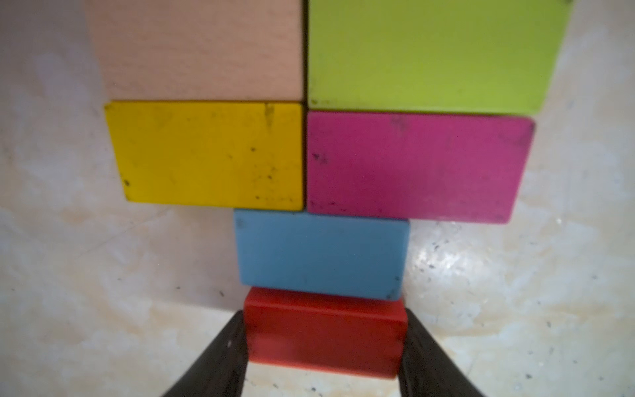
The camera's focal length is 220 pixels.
Turn the picture a quarter turn clockwise: would the blue block located at (301, 251) be above or below the magenta block located at (437, 167)?
Answer: above
If a horizontal line swept up the image from its bottom edge, which would it touch first, the blue block located at (301, 251) or the magenta block located at (437, 167)?
Answer: the blue block
If a push sent the magenta block located at (437, 167) sliding toward the blue block located at (301, 251), which direction would it head from the camera's viewpoint, right or left?
Answer: left
